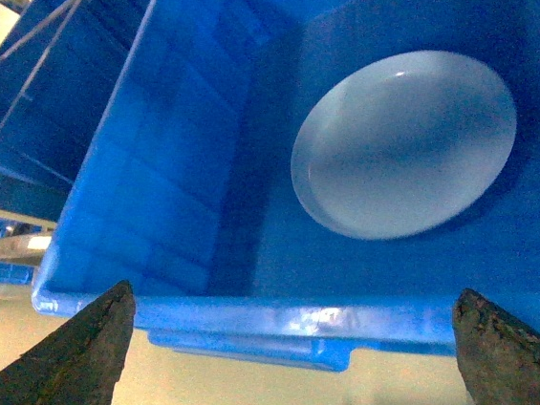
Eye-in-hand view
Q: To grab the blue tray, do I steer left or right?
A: Right
